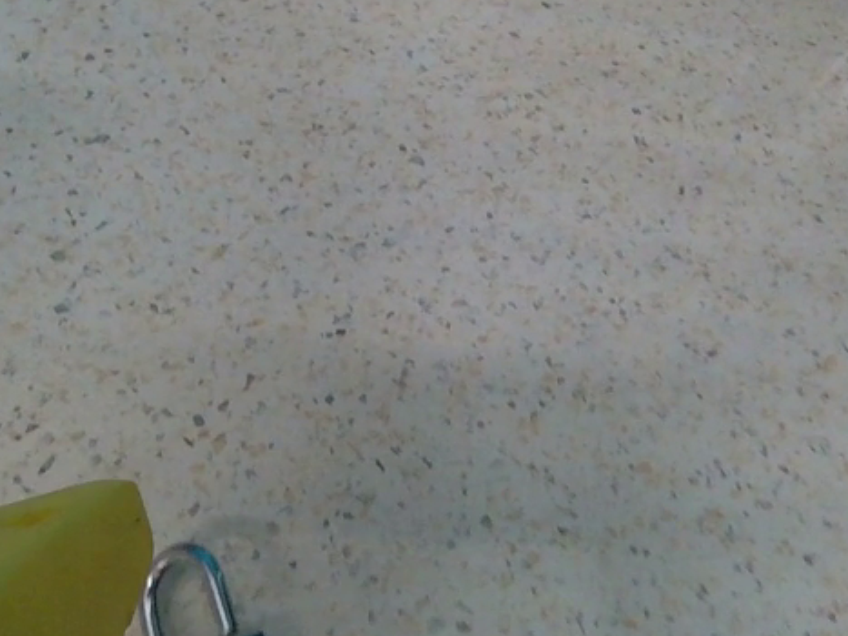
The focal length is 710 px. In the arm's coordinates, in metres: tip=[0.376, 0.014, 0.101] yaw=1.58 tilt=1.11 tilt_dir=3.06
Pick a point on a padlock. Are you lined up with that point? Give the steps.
Padlock: pixel (202, 631)
Spot straight below the gripper: (429, 628)
Gap right in the image ~ -0.050 m
Gap up in the image ~ -0.002 m
Image right, in the arm's axes = (cos(yaw), sin(yaw)) = (cos(1.58), sin(1.58)) = (-0.009, 1.000)
Image up, in the arm's axes = (-sin(yaw), cos(yaw)) = (-1.000, -0.009)
Move = gap right * image right + gap up * image up = -0.050 * (-0.009, 1.000) + (-0.002) * (-1.000, -0.009) = (0.002, -0.050) m
New position = tip + move = (0.376, 0.014) + (0.002, -0.050) = (0.378, -0.036) m
Length of the move = sqrt(0.002**2 + (-0.050)**2) = 0.050 m
Lined up (within 0.02 m)? 0.050 >= 0.02, so no
